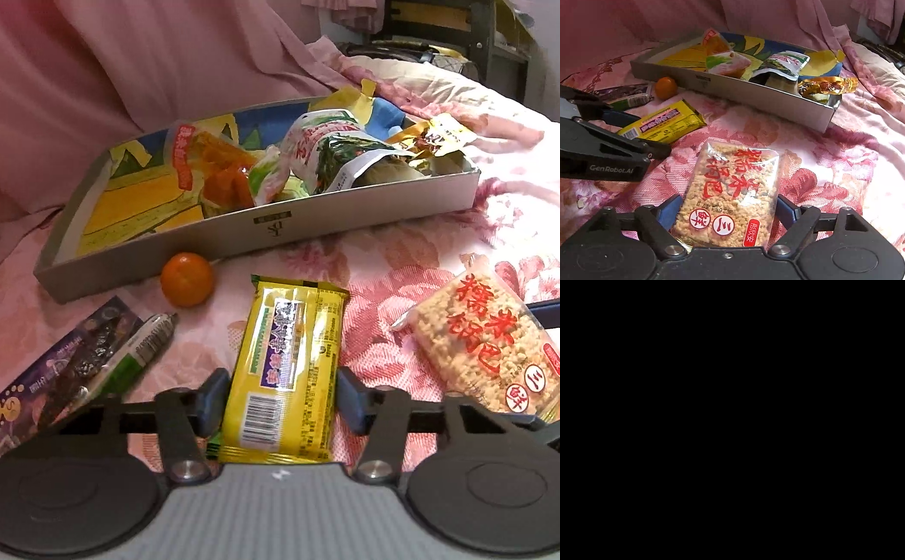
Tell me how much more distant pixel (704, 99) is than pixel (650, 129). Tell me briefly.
It's 0.054 m farther away.

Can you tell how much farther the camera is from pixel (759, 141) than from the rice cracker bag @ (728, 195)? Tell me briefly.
My estimate is 0.081 m.

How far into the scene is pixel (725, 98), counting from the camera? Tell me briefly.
0.241 m from the camera.

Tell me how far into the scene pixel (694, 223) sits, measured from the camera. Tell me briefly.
0.110 m.

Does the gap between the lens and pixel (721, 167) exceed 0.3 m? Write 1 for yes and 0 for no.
0

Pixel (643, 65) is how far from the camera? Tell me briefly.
It's 0.273 m away.

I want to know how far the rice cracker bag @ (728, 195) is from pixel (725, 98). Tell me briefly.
Roughly 0.151 m.

